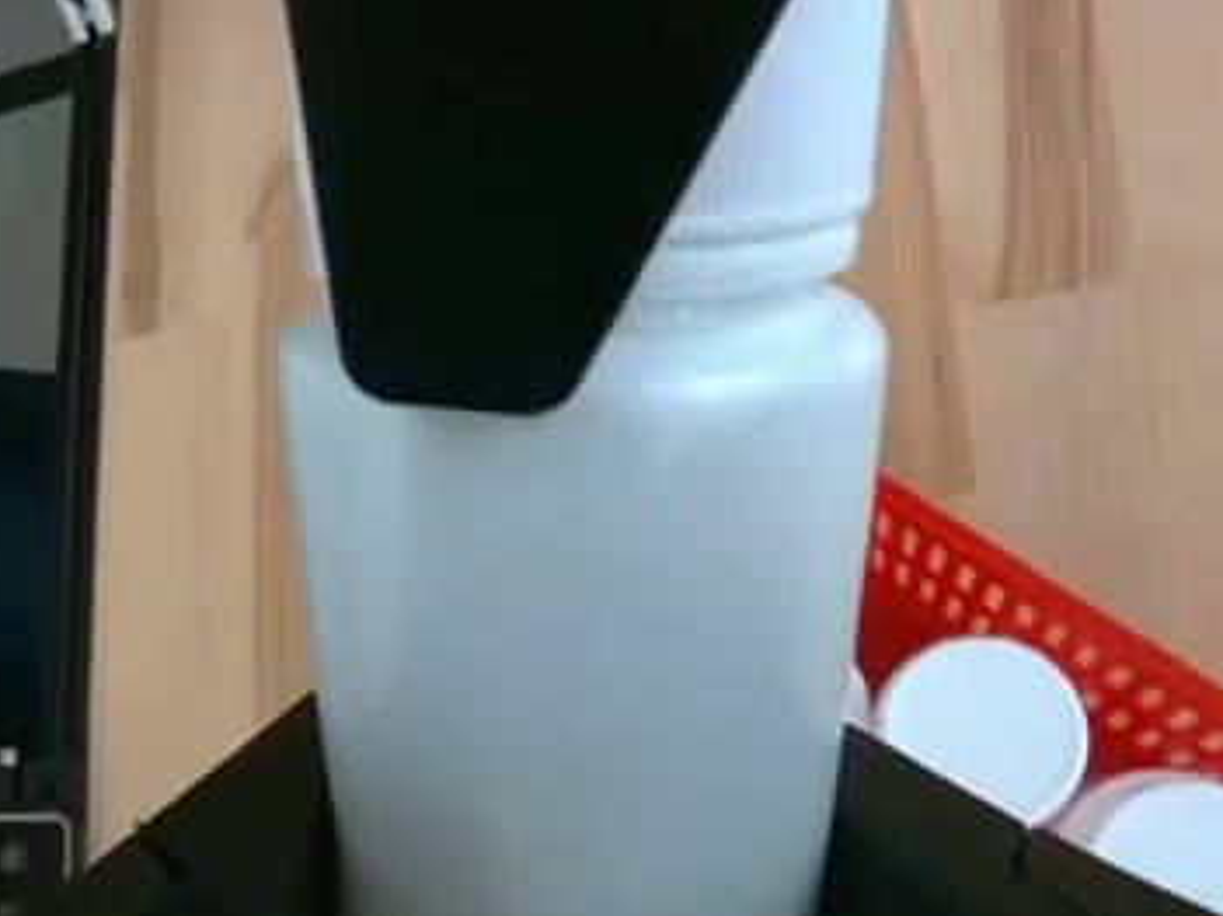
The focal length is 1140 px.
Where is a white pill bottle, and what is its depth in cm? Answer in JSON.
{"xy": [587, 562], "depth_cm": 6.6}
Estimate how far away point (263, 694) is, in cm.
35.1
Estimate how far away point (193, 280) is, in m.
0.393
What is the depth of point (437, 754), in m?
0.074
